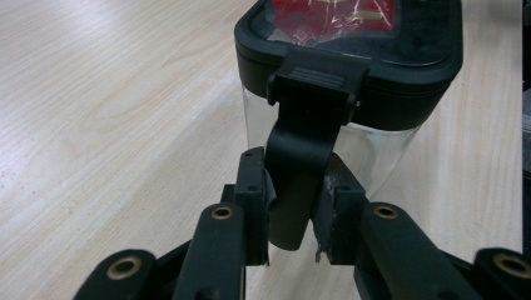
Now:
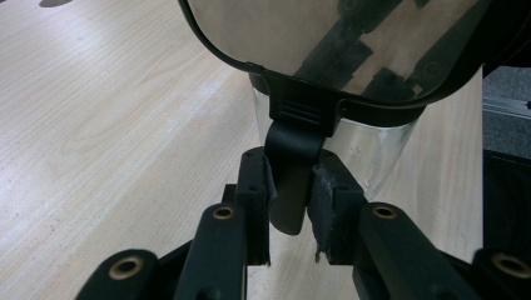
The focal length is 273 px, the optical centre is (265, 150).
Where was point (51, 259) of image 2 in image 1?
[69, 242]
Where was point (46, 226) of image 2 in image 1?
[64, 208]
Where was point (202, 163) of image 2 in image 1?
[228, 155]
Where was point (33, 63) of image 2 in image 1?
[51, 33]
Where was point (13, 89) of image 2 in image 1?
[30, 59]
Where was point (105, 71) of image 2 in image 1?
[127, 49]
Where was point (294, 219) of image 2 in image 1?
on the gripper
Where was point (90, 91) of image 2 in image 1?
[111, 69]
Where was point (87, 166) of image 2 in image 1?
[106, 148]
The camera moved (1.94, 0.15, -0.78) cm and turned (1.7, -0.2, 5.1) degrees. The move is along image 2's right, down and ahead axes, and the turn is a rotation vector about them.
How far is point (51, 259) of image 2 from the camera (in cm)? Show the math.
Same point in image 1: (69, 242)
Lens distortion: small
Corrected for the turn = (69, 242) rotated by (-1.7, 0.2, -5.1) degrees = (78, 268)
Shift in x = 78 - 51 = 27 px
Pixels from centre = 78 - 265 = -187 px
Depth = (focal length * move right - pixels from centre * move ahead) / shift = (273 * 1.94 - (-187) * (-0.78)) / 27 = (529.62 - 145.86) / 27 = 383.76 / 27 = 14.2 cm
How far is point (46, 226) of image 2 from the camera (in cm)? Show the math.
Same point in image 1: (64, 208)
Lens distortion: small
Corrected for the turn = (64, 208) rotated by (-1.7, 0.2, -5.1) degrees = (70, 234)
Shift in x = 70 - 46 = 24 px
Pixels from centre = 70 - 265 = -195 px
Depth = (focal length * move right - pixels from centre * move ahead) / shift = (273 * 1.94 - (-195) * (-0.78)) / 24 = (529.62 - 152.1) / 24 = 377.52 / 24 = 15.7 cm
